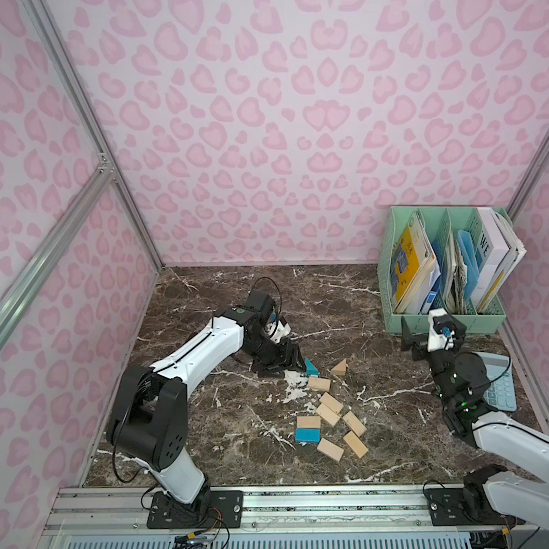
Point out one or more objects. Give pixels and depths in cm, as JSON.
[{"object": "wooden block", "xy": [314, 383], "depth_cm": 93.4}, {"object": "wooden triangle block", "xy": [339, 370], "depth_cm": 95.5}, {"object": "wooden block", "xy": [330, 449], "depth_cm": 82.7}, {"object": "teal rectangular block", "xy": [302, 435], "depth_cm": 84.5}, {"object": "wooden block", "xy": [352, 420], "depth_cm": 86.9}, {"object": "yellow book", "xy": [412, 255], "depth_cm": 98.6}]
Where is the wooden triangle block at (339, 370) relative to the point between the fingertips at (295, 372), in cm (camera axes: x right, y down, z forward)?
12.1, 2.0, 10.6
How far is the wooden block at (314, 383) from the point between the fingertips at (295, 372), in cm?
11.2
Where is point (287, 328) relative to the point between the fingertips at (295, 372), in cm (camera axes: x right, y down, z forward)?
-2.1, -10.7, 1.0
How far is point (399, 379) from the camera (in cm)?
95.0
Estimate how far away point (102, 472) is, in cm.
80.7
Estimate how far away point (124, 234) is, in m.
1.066
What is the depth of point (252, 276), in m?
1.208
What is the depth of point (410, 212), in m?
1.020
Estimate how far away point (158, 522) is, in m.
0.734
